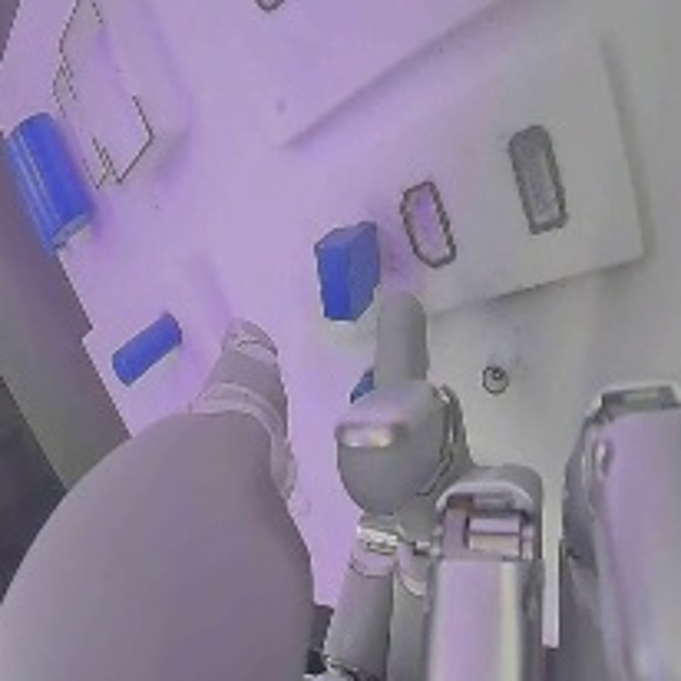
please estimate depth for the spot at pixel [160, 368]
Use metres.
Answer: 0.265 metres
Judging by depth only, is the spot at pixel [609, 252] nearer to the viewer than the spot at pixel [361, 233]?
Answer: yes
Estimate the true distance between the spot at pixel [570, 57] and the spot at pixel [679, 282]. Use metres.
Answer: 0.058 metres
What's the camera depth reading for the spot at pixel [570, 57] (metres)?
Answer: 0.103 metres
Estimate how far from the lens the spot at pixel [335, 305] is. Use metres.
Answer: 0.141 metres
When you look at this photo, can you tell me which of the two, the spot at pixel [679, 282] or the spot at pixel [157, 137], is positioned farther away from the camera that took it?
Answer: the spot at pixel [157, 137]
